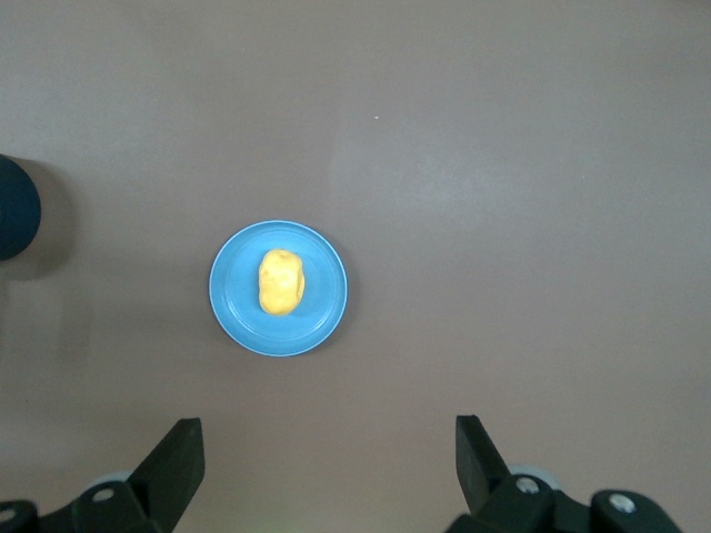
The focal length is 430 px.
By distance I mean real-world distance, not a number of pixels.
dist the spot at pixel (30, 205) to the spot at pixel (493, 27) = 27.5 in
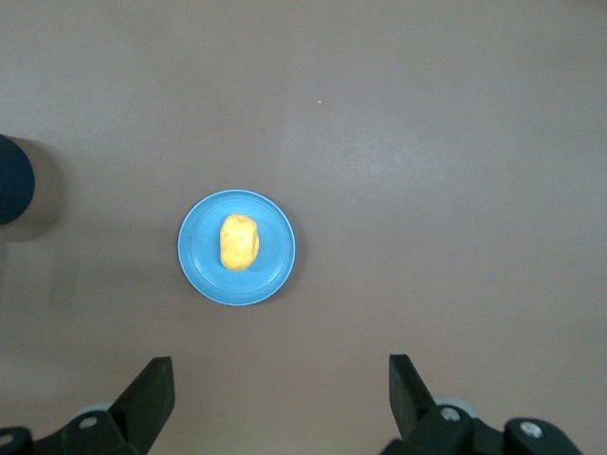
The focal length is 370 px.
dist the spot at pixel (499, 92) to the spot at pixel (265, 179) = 16.6 in
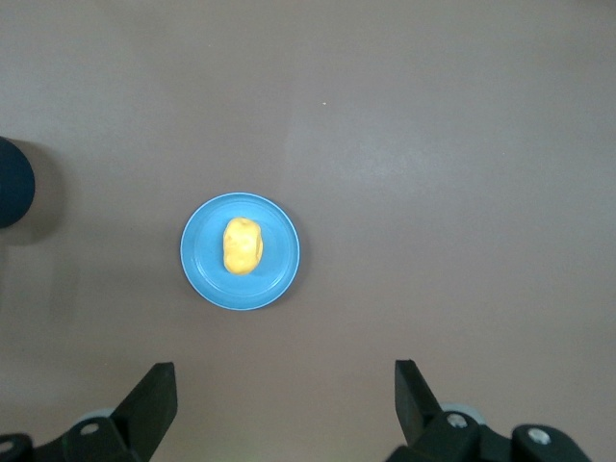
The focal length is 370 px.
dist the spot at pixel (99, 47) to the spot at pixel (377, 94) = 18.2 in
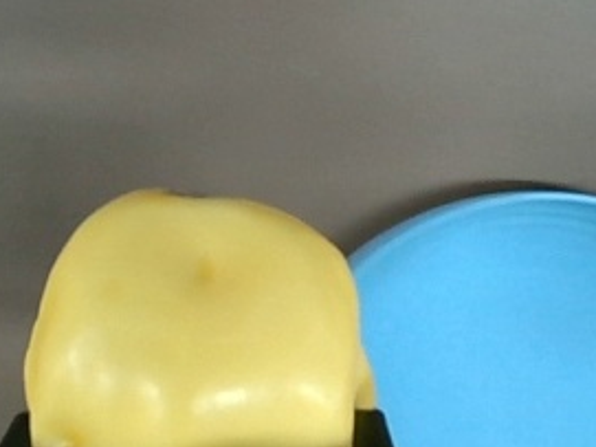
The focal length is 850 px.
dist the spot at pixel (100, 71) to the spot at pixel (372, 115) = 4.3 in
